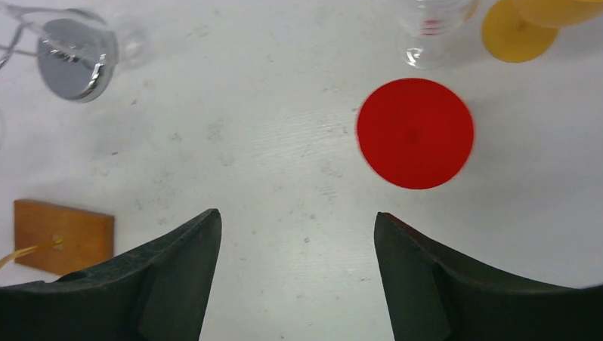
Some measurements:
Depth estimate for the spot at pixel x=295, y=225, please. (Unit: centimeters) Digits only.
Answer: 45.1
What's the depth of the spot at pixel x=328, y=187 in this frame (centimeters)? Digits only.
Answer: 43.4
When you look at this photo, can you tell me which of the two, the spot at pixel x=567, y=23 or the spot at pixel x=521, y=160, is positioned farther away from the camera that took it?
Answer: spot at pixel x=521, y=160
Can you tell how far the spot at pixel x=410, y=15 is from the camera (centimeters)? Digits only.
Answer: 38.6
